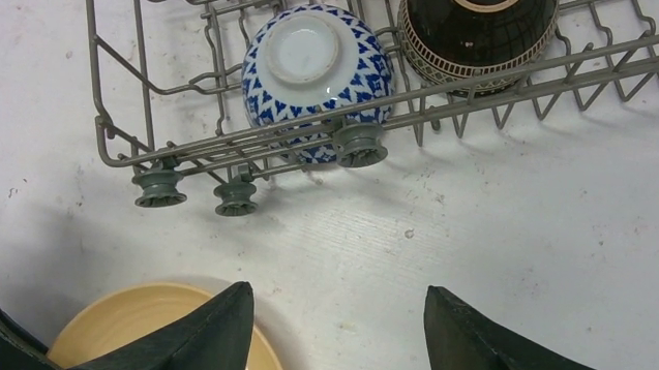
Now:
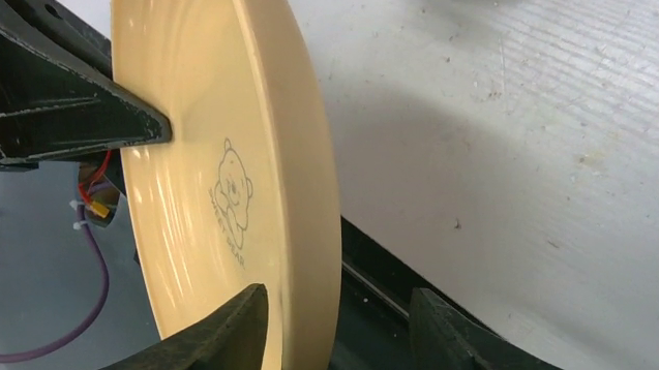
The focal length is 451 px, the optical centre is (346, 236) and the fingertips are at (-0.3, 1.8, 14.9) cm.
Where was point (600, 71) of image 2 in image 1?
[338, 271]
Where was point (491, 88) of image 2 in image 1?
[274, 286]
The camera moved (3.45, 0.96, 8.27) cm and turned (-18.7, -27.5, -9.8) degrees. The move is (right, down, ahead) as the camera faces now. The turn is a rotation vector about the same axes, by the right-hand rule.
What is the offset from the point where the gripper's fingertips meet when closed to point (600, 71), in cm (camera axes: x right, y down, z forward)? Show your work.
In image 1: (338, 271)
Lens distortion: small
Without the rotation = (338, 271) rotated by (18.7, 27.5, 9.8) degrees = (582, 133)
Disparity in y = 133 − 71 = 62 px
Pixels from centre = 133 − 236 = -103 px
Depth = (focal length × move down − pixels from centre × move ahead) ÷ disparity = (451 × 0.96 − (-103) × 8.27) ÷ 62 = (432.96 − (-851.81)) ÷ 62 = 1284.77 ÷ 62 = 20.7 cm
Right of the camera ≈ 11.9 cm
Down from the camera ≈ -7.7 cm
From the fingertips = (right, down, depth) − fingertips = (11.9, -7.7, 20.7) − (-0.3, 1.8, 14.9) = (12.2, -9.5, 5.8) cm
Between the fingers? no
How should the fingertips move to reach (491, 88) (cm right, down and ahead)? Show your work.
In image 1: (274, 286)
Lens distortion: small
Without the rotation = (274, 286) rotated by (18.7, 27.5, 9.8) degrees = (504, 140)
Disparity in y = 140 − 88 = 52 px
Pixels from centre = 140 − 236 = -96 px
Depth = (focal length × move down − pixels from centre × move ahead) ÷ disparity = (451 × 0.96 − (-96) × 8.27) ÷ 52 = (432.96 − (-793.92)) ÷ 52 = 1226.88 ÷ 52 = 23.6 cm
Right of the camera = (x − centre x) × depth ÷ focal length = (491 − 346) × 23.6 ÷ 451 = 7.6 cm
Down from the camera = (y − centre y) × depth ÷ focal length = (88 − 236) × 23.6 ÷ 451 = -7.7 cm
From the fingertips = (right, down, depth) − fingertips = (7.6, -7.7, 23.6) − (-0.3, 1.8, 14.9) = (7.9, -9.5, 8.7) cm
Between the fingers? no
